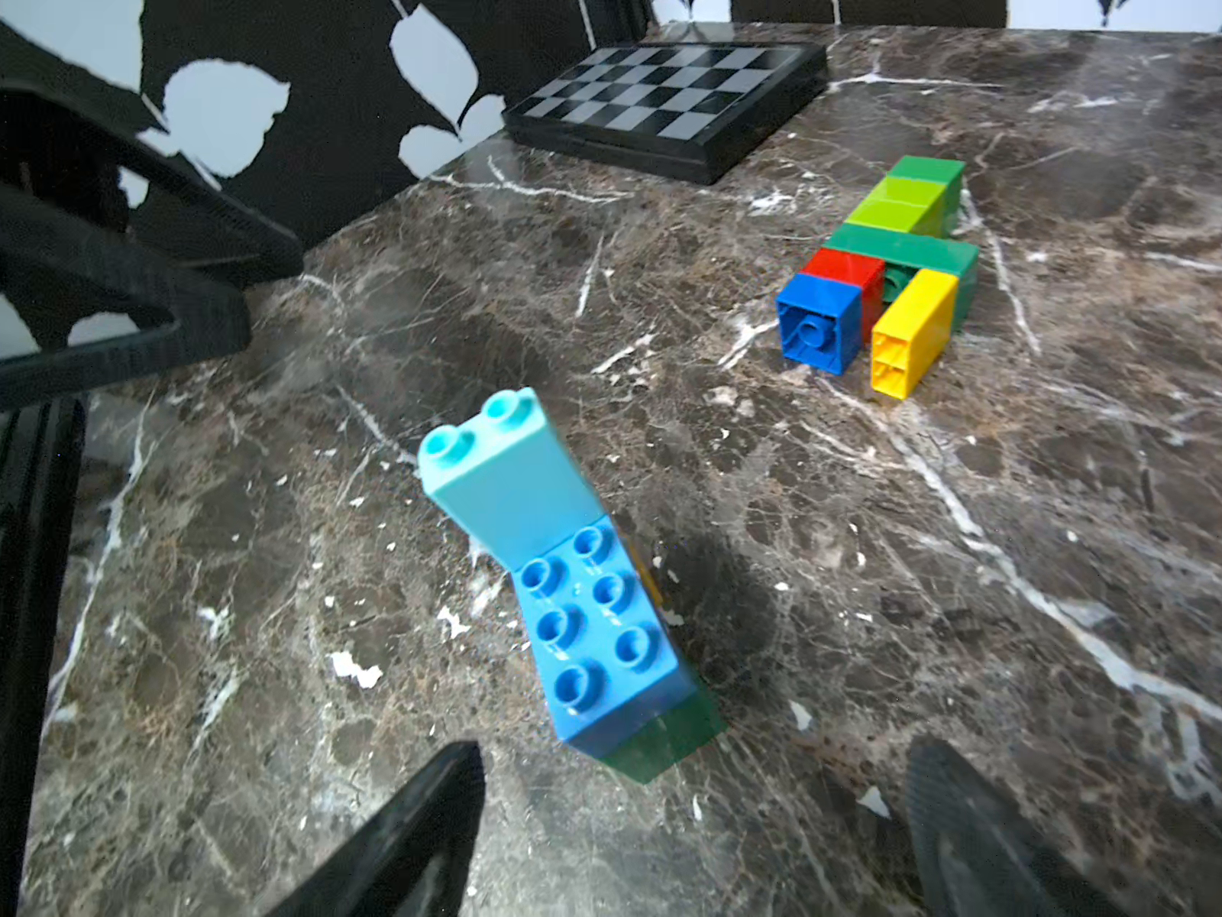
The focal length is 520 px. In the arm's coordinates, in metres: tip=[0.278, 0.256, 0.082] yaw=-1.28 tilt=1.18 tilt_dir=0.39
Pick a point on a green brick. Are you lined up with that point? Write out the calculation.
Green brick: pixel (688, 727)
Going straight down, the gripper lands at: (740, 829)
Gap right in the image ~ -0.011 m
Gap up in the image ~ 0.020 m
Image right, in the arm's axes = (cos(yaw), sin(yaw)) = (cos(-1.28), sin(-1.28)) = (0.287, -0.958)
Image up, in the arm's axes = (-sin(yaw), cos(yaw)) = (0.958, 0.287)
Move = gap right * image right + gap up * image up = -0.011 * (0.287, -0.958) + 0.020 * (0.958, 0.287) = (0.016, 0.016) m
Goal = tip + move = (0.278, 0.256) + (0.016, 0.016) = (0.294, 0.272) m
Distance to move = sqrt(0.016**2 + 0.016**2) = 0.023 m
Lined up (within 0.02 m)? 0.023 >= 0.02, so no
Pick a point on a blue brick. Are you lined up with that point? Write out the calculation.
Blue brick: pixel (500, 472)
Going straight down, the gripper lands at: (740, 829)
Gap right in the image ~ -0.041 m
Gap up in the image ~ 0.056 m
Image right, in the arm's axes = (cos(yaw), sin(yaw)) = (cos(-1.28), sin(-1.28)) = (0.287, -0.958)
Image up, in the arm's axes = (-sin(yaw), cos(yaw)) = (0.958, 0.287)
Move = gap right * image right + gap up * image up = -0.041 * (0.287, -0.958) + 0.056 * (0.958, 0.287) = (0.042, 0.055) m
Goal = tip + move = (0.278, 0.256) + (0.042, 0.055) = (0.320, 0.311) m
Distance to move = sqrt(0.042**2 + 0.055**2) = 0.069 m
Lined up (within 0.02 m)? 0.069 >= 0.02, so no
